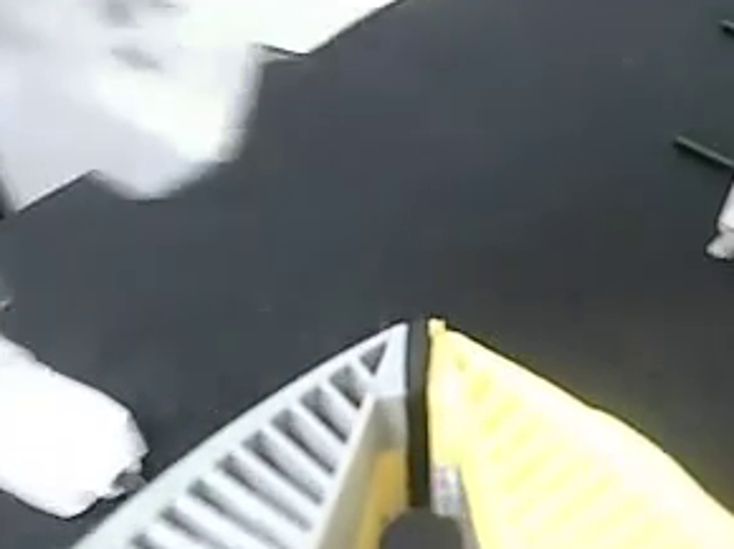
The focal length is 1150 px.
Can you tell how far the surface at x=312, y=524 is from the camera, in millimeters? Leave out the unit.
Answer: 97
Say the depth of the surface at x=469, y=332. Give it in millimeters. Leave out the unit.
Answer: 346
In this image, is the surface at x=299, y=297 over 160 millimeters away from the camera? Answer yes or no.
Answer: Yes
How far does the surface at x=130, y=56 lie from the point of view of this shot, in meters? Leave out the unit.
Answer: 0.178
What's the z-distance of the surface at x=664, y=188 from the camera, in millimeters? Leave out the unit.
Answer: 376
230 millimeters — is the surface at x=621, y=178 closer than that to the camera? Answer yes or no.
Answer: No
